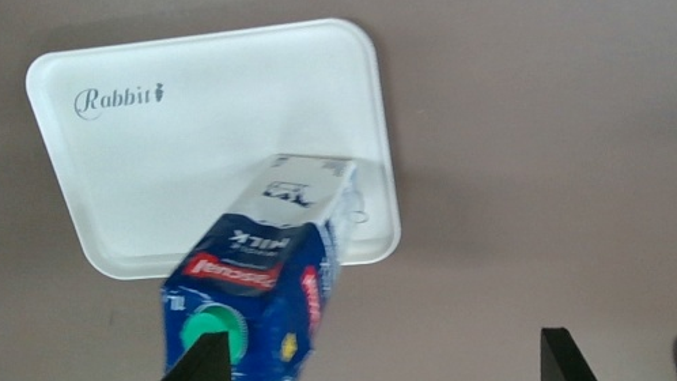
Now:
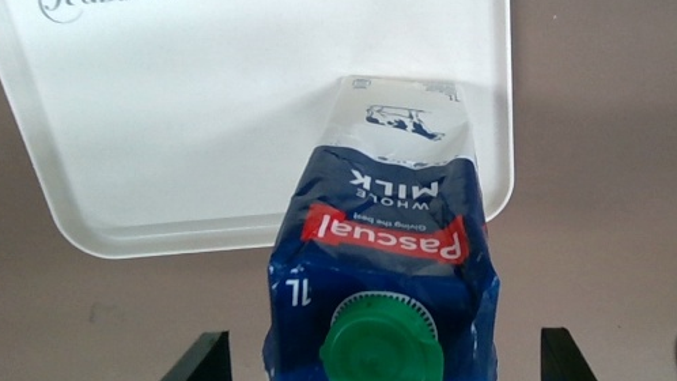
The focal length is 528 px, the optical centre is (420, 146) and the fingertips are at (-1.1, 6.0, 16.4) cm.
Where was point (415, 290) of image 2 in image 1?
[236, 304]
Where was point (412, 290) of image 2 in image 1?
[235, 304]
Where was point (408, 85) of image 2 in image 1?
[313, 162]
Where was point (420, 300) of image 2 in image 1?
[238, 309]
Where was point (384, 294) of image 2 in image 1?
[220, 306]
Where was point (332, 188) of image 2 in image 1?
[217, 242]
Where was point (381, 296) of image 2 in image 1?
[217, 307]
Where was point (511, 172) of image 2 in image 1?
[397, 223]
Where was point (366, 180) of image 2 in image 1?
[244, 236]
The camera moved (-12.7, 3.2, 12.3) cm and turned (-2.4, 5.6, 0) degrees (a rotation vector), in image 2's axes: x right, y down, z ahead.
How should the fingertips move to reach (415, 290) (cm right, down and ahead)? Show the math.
In image 1: (236, 304)
Lens distortion: small
Corrected for the turn = (236, 304) rotated by (2.4, -5.6, 0) degrees = (178, 286)
Disparity in x = 178 − 415 = -237 px
Pixels from centre = 178 − 420 = -242 px
Depth = (focal length × move right − pixels from centre × move ahead) ÷ disparity = (528 × (-12.7) − (-242) × 12.3) ÷ (-237) = (-6705.6 − (-2976.6)) ÷ (-237) = -3729 ÷ (-237) = 15.7 cm
Right of the camera = (x − centre x) × depth ÷ focal length = (415 − 420) × 15.7 ÷ 528 = -0.1 cm
Down from the camera = (y − centre y) × depth ÷ focal length = (290 − 146) × 15.7 ÷ 528 = 4.3 cm
Offset = (right, down, depth) − fingertips = (-0.1, 4.3, 15.7) − (-1.1, 6.0, 16.4) = (1.0, -1.7, -0.7) cm
Would the fingertips close on that exact spot? maybe
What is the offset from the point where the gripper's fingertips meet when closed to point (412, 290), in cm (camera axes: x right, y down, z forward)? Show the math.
In image 1: (235, 304)
Lens distortion: small
Corrected for the turn = (235, 304) rotated by (2.4, -5.6, 0) degrees = (177, 286)
Disparity in x = 177 − 412 = -235 px
Pixels from centre = 177 − 420 = -243 px
Depth = (focal length × move right − pixels from centre × move ahead) ÷ disparity = (528 × (-12.7) − (-243) × 12.3) ÷ (-235) = (-6705.6 − (-2988.9)) ÷ (-235) = -3716.7 ÷ (-235) = 15.8 cm
Right of the camera = (x − centre x) × depth ÷ focal length = (412 − 420) × 15.8 ÷ 528 = -0.2 cm
Down from the camera = (y − centre y) × depth ÷ focal length = (290 − 146) × 15.8 ÷ 528 = 4.3 cm
Offset = (right, down, depth) − fingertips = (-0.2, 4.3, 15.8) − (-1.1, 6.0, 16.4) = (0.9, -1.7, -0.6) cm
Would the fingertips close on that exact spot? maybe
